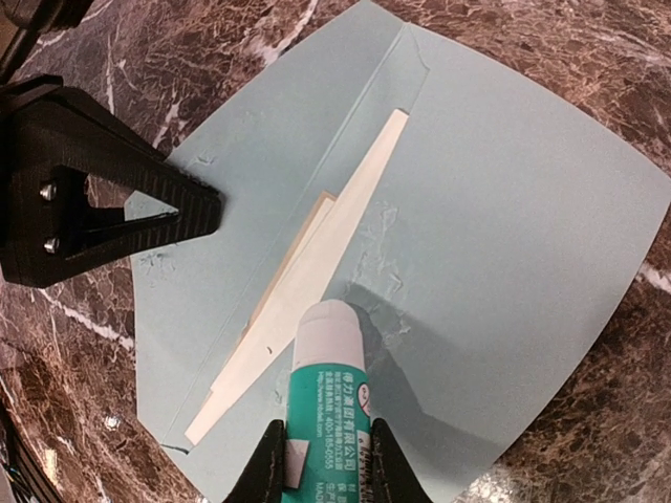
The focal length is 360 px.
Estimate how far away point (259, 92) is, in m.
0.130
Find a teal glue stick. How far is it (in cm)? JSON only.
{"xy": [327, 393], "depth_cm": 8.6}
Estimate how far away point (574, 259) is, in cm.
9.2
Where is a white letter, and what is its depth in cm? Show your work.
Pixel: (316, 267)
Endpoints: (280, 268), (324, 293)
Span in the image = √((324 - 280)² + (293 - 268)²) = 51 px
Actual span ≈ 1.8 cm
Depth = focal length × actual span / span in the image = 360 × 1.8 / 51 = 12.7 cm
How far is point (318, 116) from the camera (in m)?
0.124
